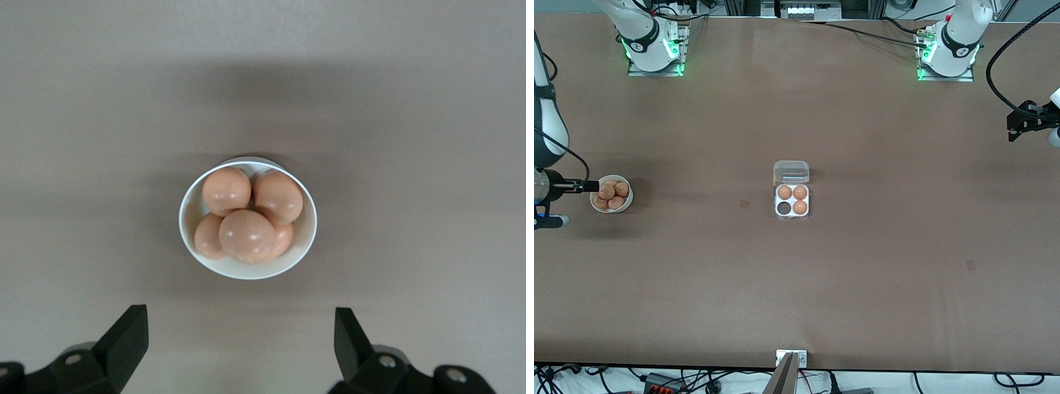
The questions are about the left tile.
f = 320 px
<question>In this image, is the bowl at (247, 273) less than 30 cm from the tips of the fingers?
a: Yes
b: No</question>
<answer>a</answer>
